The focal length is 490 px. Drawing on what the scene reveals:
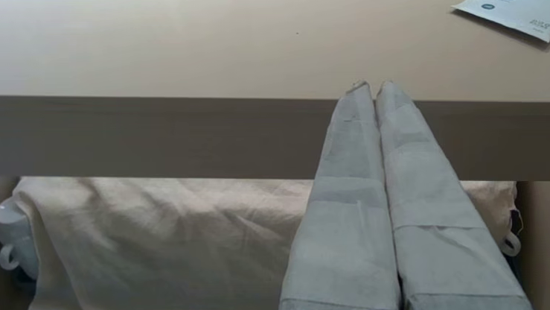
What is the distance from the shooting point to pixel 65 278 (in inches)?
30.77

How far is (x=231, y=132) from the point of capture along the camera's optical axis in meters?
0.407

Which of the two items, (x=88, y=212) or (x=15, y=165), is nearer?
(x=15, y=165)

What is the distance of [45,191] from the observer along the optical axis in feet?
2.420

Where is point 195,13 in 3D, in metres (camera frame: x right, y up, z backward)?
(-0.076, 0.136, -0.477)

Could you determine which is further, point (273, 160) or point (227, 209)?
point (227, 209)

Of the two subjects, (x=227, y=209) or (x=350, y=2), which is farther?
(x=227, y=209)

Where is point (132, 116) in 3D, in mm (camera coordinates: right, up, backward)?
(-113, 31, -405)

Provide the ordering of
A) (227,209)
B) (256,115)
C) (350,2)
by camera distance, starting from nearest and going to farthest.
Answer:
(256,115) < (350,2) < (227,209)

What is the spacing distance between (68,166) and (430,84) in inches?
12.78

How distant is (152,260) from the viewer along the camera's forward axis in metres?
0.755

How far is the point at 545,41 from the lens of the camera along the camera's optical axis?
410mm

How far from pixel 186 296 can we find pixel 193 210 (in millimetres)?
147

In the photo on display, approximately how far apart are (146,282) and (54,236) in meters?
0.146

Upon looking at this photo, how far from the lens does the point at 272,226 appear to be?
0.696m

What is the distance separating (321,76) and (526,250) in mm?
508

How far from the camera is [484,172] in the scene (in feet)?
1.369

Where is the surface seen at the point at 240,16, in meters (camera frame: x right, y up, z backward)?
(-0.033, 0.132, -0.468)

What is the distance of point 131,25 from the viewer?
0.467m

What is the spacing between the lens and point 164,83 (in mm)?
401

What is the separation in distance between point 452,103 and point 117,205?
529 mm

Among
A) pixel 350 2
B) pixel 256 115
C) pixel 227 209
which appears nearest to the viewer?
pixel 256 115

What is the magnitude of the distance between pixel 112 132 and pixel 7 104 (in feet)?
0.264
